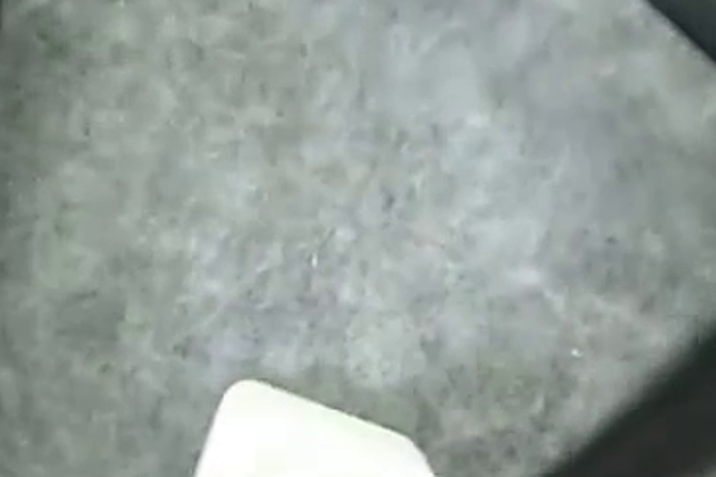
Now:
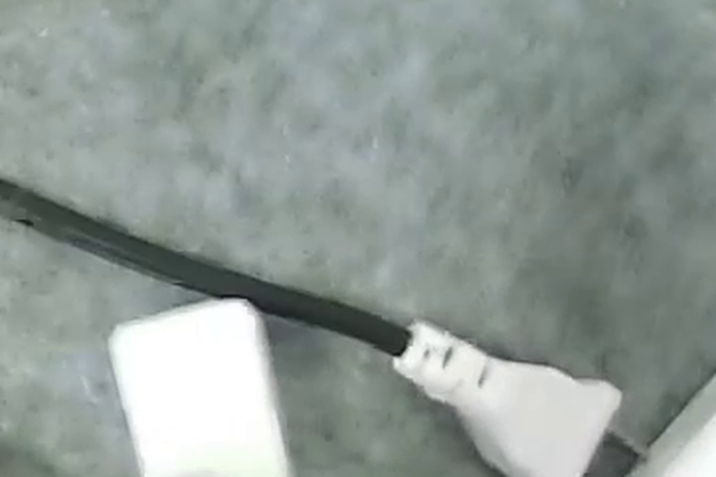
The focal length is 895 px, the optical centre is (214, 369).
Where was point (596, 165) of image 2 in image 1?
out of view
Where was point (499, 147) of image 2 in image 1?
out of view
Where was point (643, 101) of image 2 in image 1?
out of view
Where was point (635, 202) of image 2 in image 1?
out of view
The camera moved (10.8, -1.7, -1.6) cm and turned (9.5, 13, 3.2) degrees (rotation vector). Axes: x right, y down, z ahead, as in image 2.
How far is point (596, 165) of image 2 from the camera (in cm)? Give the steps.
In image 1: out of view, so can't triangulate
Depth: about 17.4 cm
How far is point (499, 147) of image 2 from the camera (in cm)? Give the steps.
In image 1: out of view, so can't triangulate
Depth: about 17.1 cm
